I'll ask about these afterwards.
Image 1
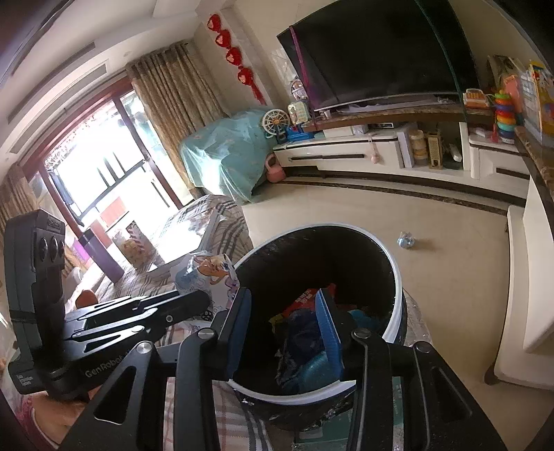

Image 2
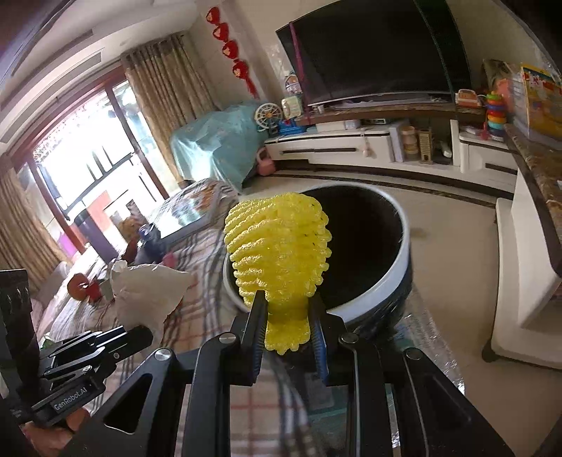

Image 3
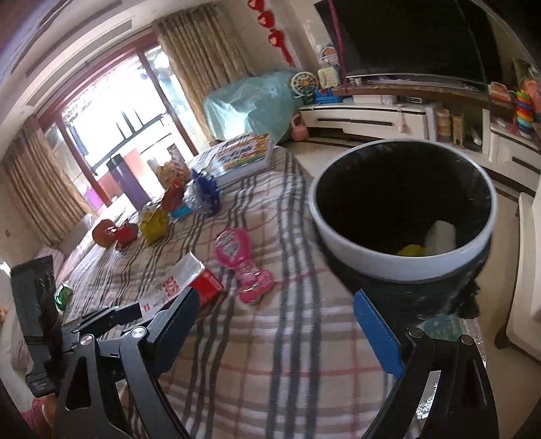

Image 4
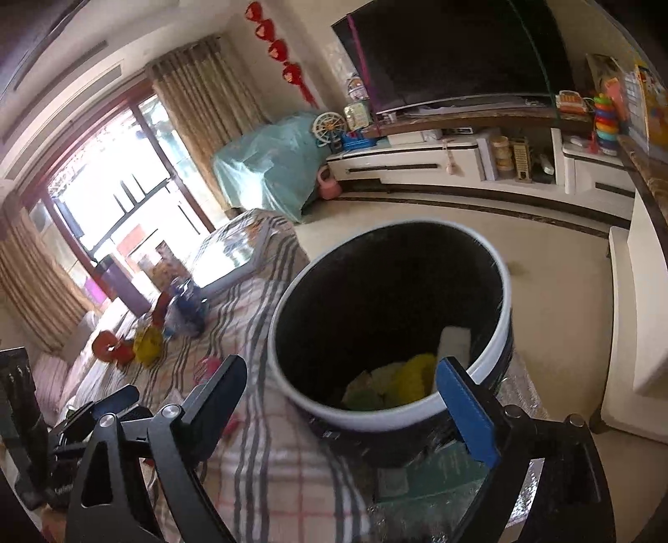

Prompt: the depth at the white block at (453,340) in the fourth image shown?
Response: 0.7 ft, roughly.

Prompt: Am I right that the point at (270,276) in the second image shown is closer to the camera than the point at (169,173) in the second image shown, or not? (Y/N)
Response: Y

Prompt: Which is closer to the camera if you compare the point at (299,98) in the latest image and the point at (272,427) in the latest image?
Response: Closer: the point at (272,427) in the latest image

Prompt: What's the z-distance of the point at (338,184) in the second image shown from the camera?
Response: Its depth is about 0.9 ft.

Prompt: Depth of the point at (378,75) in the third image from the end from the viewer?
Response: It's 3.0 ft away.

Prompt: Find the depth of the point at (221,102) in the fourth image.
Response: Maybe 6.3 ft.

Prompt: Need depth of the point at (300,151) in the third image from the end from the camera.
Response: 5.3 ft or so.

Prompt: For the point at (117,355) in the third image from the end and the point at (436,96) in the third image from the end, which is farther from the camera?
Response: I think the point at (436,96) in the third image from the end.

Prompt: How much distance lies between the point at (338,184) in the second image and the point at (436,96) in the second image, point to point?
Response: My estimate is 3.9 ft.

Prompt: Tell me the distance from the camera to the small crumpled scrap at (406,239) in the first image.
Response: It's 2.5 ft away.

